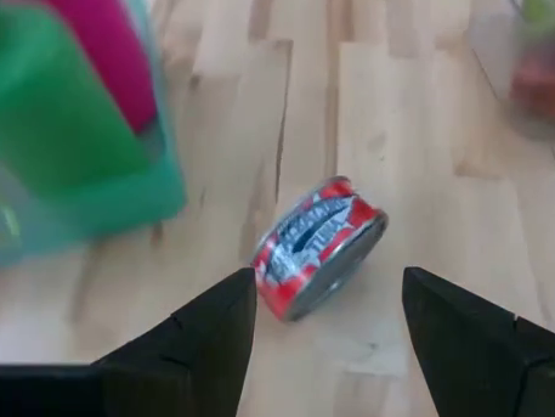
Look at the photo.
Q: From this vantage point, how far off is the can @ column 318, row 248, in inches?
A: About 7.4 inches from the camera.
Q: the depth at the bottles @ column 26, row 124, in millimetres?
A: The bottles @ column 26, row 124 sits about 189 millimetres away.
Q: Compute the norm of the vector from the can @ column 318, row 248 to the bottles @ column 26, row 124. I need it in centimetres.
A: It comes to 14.9 centimetres.
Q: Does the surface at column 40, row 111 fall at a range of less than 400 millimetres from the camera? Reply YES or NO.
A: YES
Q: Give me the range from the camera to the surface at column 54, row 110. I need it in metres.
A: About 0.193 metres from the camera.
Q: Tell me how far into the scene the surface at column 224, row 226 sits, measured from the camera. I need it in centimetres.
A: About 28.8 centimetres.
